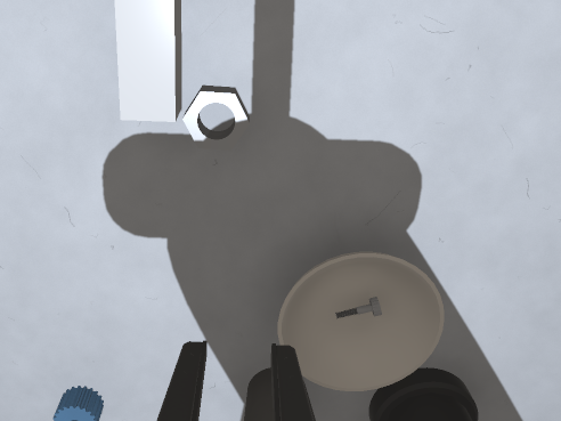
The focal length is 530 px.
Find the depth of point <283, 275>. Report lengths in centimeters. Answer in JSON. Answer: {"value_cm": 41.9}
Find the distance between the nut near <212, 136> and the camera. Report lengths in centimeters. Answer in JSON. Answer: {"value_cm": 35.4}
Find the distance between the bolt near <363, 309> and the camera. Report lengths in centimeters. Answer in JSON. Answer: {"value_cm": 42.1}
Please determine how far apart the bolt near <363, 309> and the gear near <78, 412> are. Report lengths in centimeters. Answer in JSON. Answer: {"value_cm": 24.8}
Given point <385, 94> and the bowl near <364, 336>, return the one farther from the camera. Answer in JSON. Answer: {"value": "bowl near <364, 336>"}
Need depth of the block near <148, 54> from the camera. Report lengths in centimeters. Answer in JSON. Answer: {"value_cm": 30.5}
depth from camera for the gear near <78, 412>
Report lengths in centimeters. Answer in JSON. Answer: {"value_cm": 43.3}
